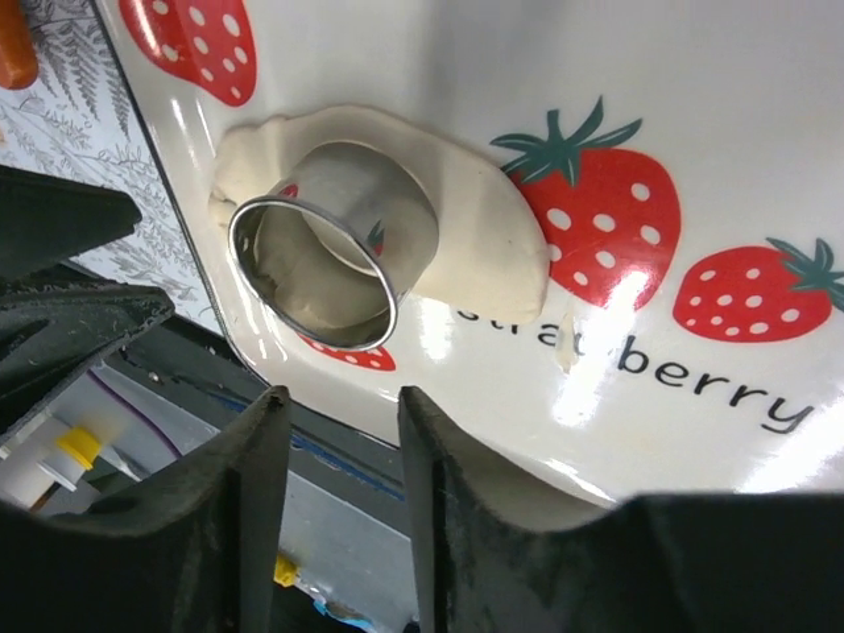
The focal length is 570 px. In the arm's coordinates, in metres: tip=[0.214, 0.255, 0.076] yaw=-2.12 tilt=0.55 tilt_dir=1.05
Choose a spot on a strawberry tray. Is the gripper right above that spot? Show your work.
Strawberry tray: at (685, 125)
Going straight down, the gripper lands at: (427, 277)
Gap right in the image: about 0.048 m
Gap up in the image: about 0.056 m
Image right, in the arm's axes = (cos(yaw), sin(yaw)) = (cos(-2.12), sin(-2.12)) = (-0.522, -0.853)
Image up, in the arm's axes = (-sin(yaw), cos(yaw)) = (0.853, -0.522)
Move = gap right * image right + gap up * image up = 0.048 * (-0.522, -0.853) + 0.056 * (0.853, -0.522) = (0.023, -0.070) m
New position = tip + move = (0.214, 0.255) + (0.023, -0.070) = (0.237, 0.185) m
Distance to move = sqrt(0.023^2 + (-0.070)^2) = 0.074 m
Lined up (within 0.02 m)? 0.074 >= 0.02, so no
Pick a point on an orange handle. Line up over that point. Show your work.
Orange handle: at (1, 58)
Going straight down, the gripper lands at: (427, 277)
Gap right in the image: about -0.189 m
Gap up in the image: about 0.021 m
Image right, in the arm's axes = (cos(yaw), sin(yaw)) = (cos(-2.12), sin(-2.12)) = (-0.522, -0.853)
Image up, in the arm's axes = (-sin(yaw), cos(yaw)) = (0.853, -0.522)
Move = gap right * image right + gap up * image up = -0.189 * (-0.522, -0.853) + 0.021 * (0.853, -0.522) = (0.117, 0.150) m
New position = tip + move = (0.214, 0.255) + (0.117, 0.150) = (0.331, 0.405) m
Distance to move = sqrt(0.117^2 + 0.150^2) = 0.190 m
Lined up already (within 0.02 m)? 0.190 >= 0.02, so no
